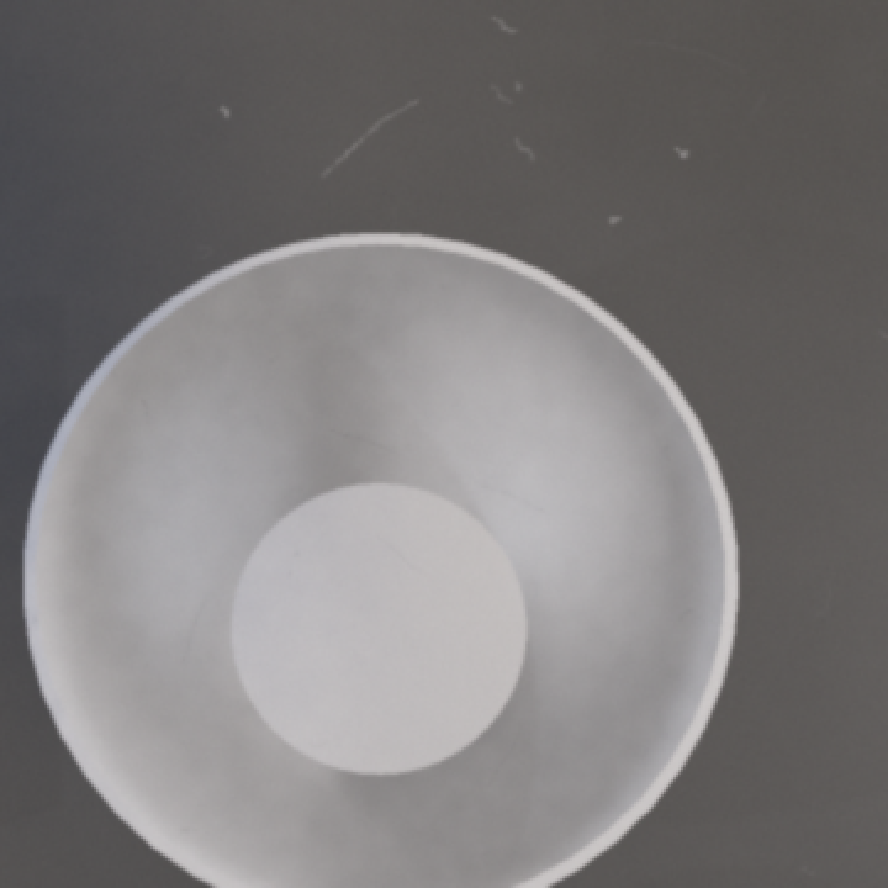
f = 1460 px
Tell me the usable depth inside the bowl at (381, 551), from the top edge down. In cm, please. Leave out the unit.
7
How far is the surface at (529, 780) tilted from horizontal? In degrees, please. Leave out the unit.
56
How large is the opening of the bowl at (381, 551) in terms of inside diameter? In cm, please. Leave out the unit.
16
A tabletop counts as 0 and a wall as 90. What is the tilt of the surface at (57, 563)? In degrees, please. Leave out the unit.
78
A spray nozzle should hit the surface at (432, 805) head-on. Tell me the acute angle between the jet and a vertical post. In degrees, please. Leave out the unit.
52
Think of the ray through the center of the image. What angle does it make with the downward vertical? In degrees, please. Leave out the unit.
20
